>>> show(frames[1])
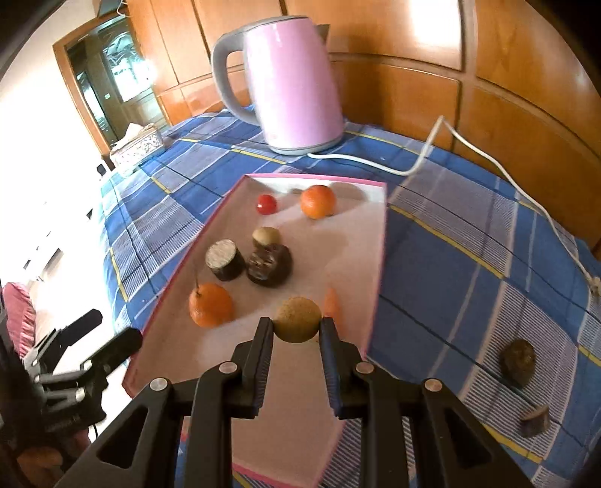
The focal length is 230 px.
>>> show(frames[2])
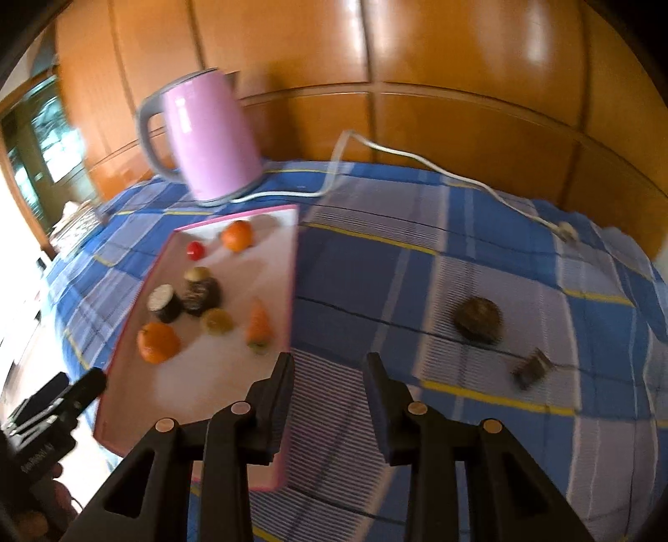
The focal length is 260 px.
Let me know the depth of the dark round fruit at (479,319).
18.9 cm

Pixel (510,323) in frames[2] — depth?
20.5 cm

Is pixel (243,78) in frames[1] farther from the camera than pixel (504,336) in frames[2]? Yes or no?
yes

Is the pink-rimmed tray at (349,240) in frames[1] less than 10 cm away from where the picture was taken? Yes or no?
no

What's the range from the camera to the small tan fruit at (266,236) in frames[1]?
23.0 cm

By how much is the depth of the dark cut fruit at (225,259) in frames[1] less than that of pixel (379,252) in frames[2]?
6.9 cm

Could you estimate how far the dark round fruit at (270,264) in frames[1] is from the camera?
20.4 cm

